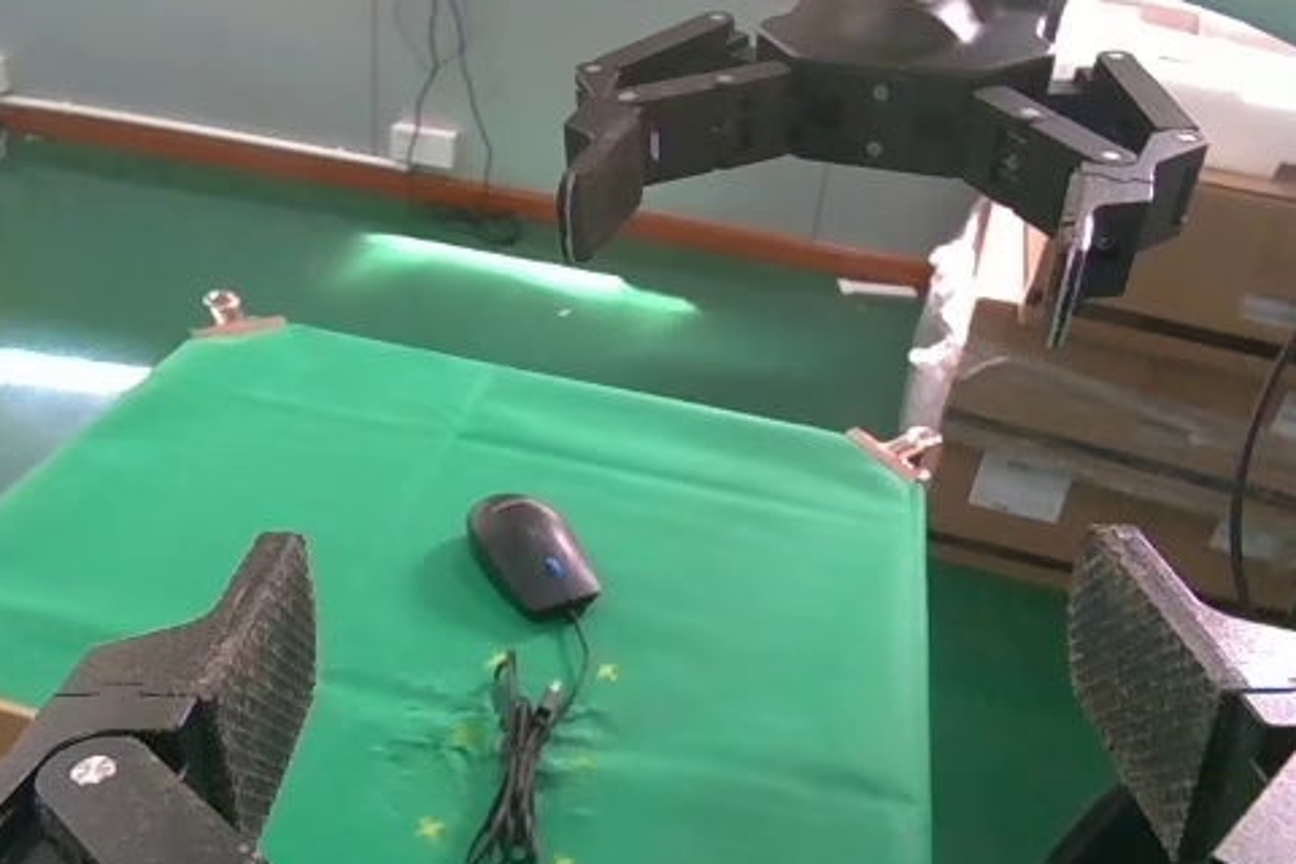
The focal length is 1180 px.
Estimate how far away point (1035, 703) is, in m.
1.771
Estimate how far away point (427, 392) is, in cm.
93.0
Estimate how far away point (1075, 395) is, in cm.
179.3
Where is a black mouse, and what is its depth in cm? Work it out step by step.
Location: (533, 554)
Edge pixels: (498, 590), (565, 523)
Span in the image = √((565 - 498)² + (590 - 523)²) = 95 px
Physical span ≈ 6.0 cm
Distance = focal length × physical span / span in the image = 1180 × 6.0 / 95 = 74.5 cm
